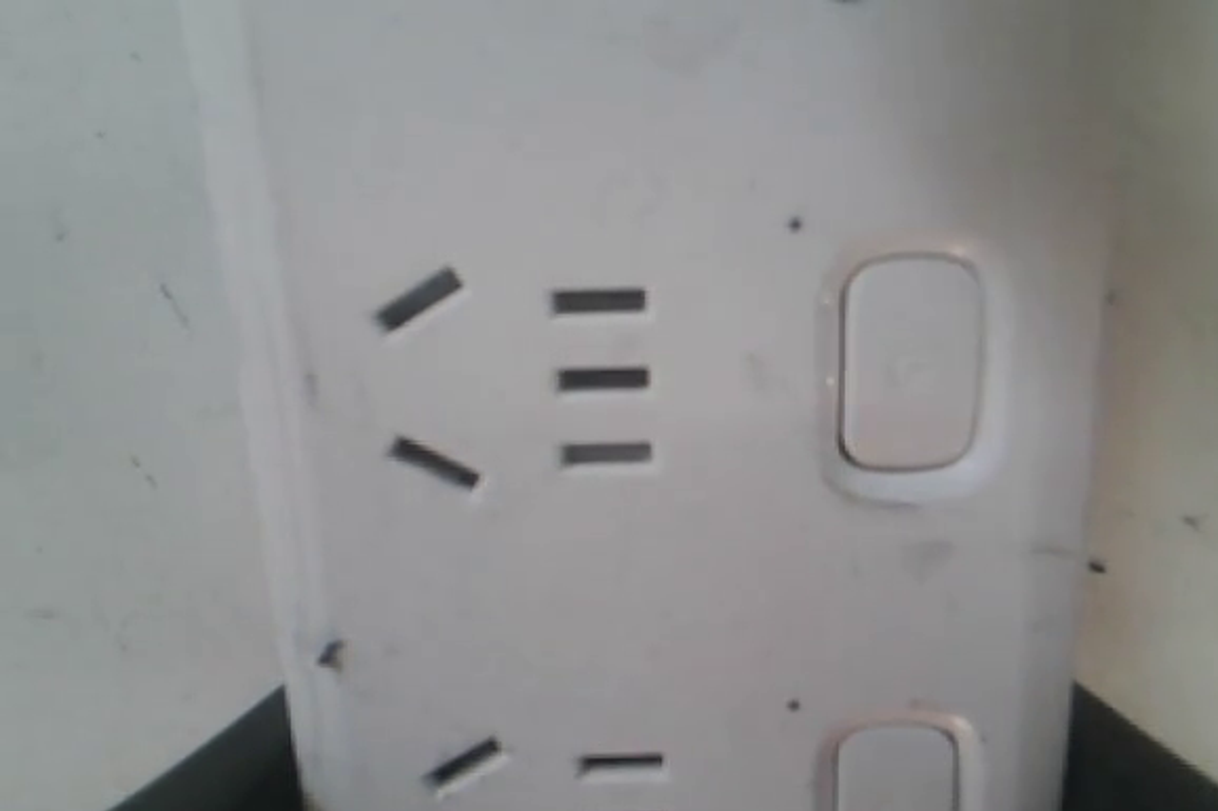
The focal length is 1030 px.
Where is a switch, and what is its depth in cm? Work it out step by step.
Position in the image: (911, 306)
Edge pixels: (908, 471), (914, 256)
Size in the image = √((914 - 908)² + (471 - 256)²) = 215 px
Actual size ≈ 1.5 cm
Depth = focal length × actual size / size in the image = 1030 × 1.5 / 215 = 7.2 cm
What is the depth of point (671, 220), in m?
0.07
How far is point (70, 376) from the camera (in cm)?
11.7
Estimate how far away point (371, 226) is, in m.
0.07
